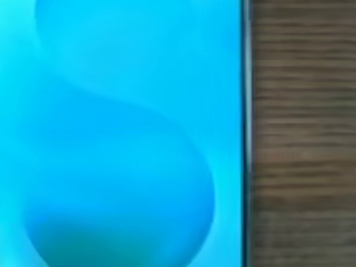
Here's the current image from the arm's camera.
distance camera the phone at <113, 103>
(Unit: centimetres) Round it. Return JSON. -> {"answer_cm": 13}
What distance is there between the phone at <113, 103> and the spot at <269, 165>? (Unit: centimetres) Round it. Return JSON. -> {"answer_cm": 5}
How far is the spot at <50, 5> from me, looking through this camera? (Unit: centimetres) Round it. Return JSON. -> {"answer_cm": 13}
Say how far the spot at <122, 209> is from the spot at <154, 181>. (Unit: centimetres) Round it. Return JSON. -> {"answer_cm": 1}
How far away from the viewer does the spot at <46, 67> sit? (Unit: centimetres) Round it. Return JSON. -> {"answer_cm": 13}
